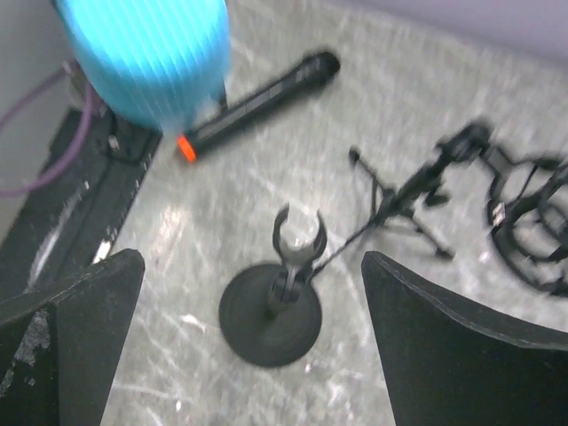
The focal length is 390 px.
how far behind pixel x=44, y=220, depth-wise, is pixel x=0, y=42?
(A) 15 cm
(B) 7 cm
B
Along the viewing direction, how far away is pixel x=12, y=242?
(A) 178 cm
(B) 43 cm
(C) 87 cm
B
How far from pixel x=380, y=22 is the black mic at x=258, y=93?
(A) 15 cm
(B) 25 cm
B
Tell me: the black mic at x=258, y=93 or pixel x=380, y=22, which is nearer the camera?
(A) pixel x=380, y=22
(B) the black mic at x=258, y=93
B
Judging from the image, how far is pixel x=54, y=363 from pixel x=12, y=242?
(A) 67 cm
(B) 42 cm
B
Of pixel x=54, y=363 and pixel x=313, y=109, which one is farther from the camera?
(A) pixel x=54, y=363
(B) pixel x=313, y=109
B
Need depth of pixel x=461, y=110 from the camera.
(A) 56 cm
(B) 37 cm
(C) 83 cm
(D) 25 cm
A
